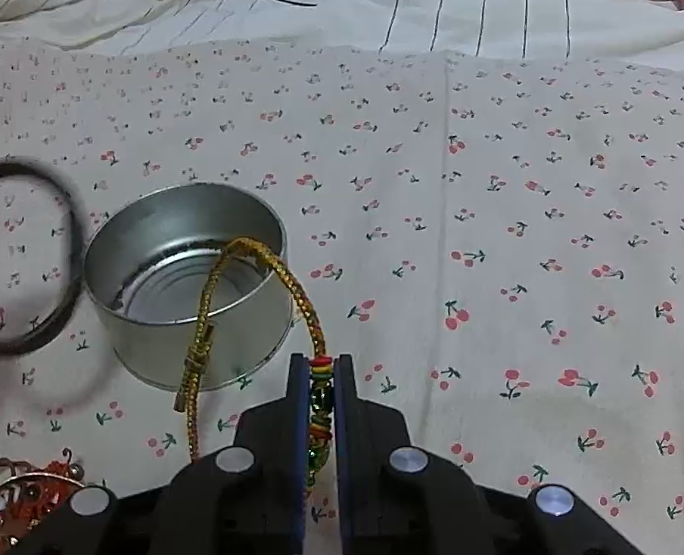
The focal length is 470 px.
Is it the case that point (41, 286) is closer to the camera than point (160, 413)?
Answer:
No.
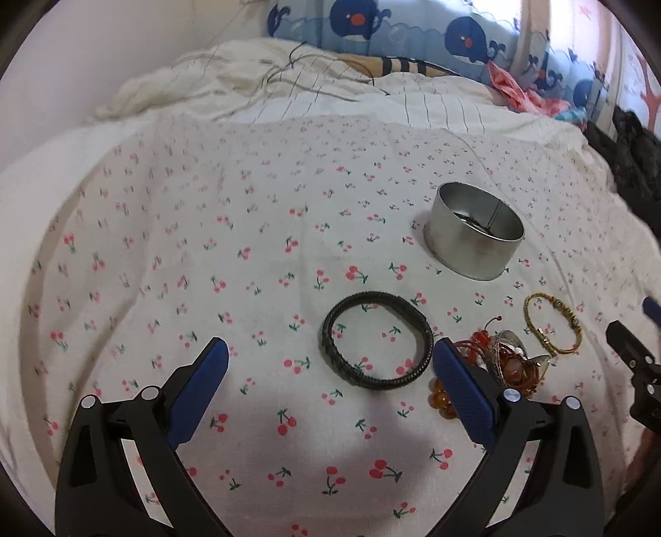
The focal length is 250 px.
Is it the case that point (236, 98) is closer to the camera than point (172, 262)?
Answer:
No.
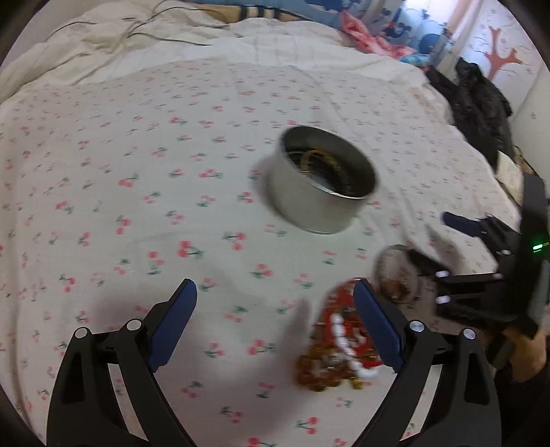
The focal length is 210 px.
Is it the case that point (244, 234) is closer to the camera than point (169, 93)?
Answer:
Yes.
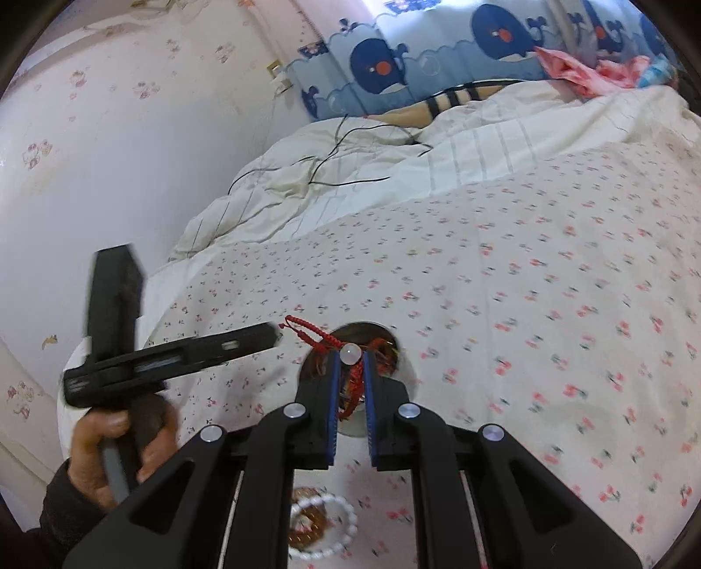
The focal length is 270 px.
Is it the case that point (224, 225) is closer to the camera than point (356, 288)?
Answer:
No.
